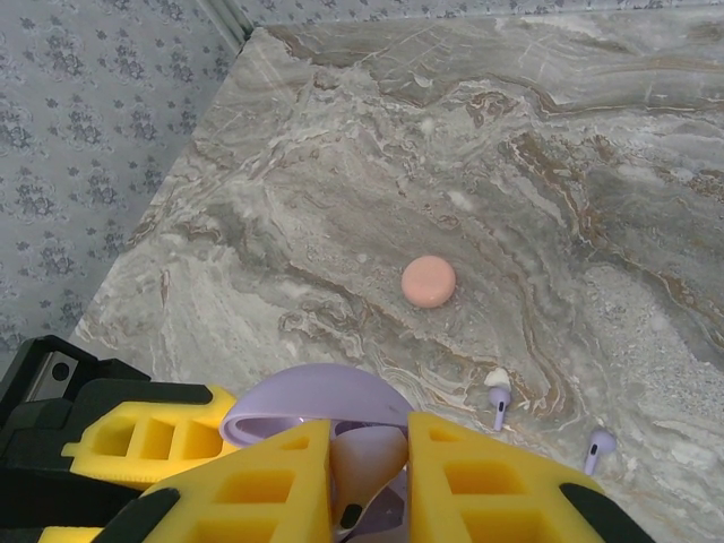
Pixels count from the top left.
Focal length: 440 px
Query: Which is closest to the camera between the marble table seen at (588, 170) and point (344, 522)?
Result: Point (344, 522).
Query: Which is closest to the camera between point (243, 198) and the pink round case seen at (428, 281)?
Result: The pink round case seen at (428, 281).
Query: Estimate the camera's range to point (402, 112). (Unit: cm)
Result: 51.9 centimeters.
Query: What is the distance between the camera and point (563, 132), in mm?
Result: 430 millimeters.
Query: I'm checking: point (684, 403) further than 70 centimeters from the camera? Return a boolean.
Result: False
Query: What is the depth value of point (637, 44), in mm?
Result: 440 millimeters.
